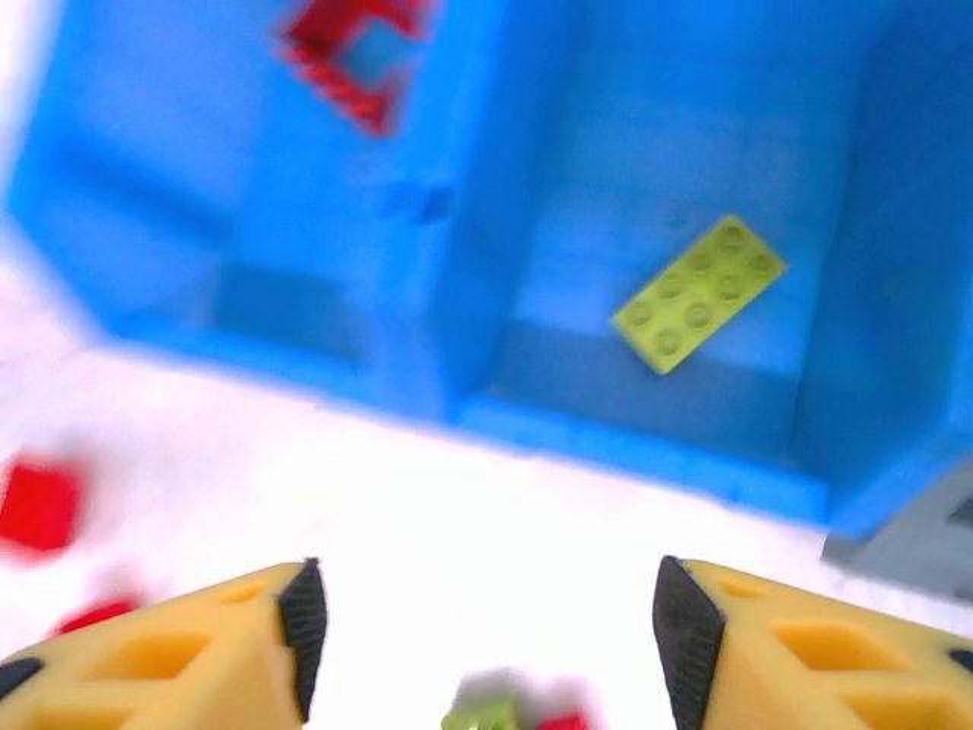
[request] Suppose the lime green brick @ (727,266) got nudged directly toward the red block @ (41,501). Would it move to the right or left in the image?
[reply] Left.
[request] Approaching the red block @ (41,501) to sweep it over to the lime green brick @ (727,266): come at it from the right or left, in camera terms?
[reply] Left.
